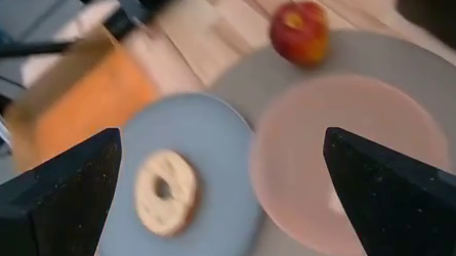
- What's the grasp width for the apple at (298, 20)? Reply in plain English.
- About 2.6 inches.
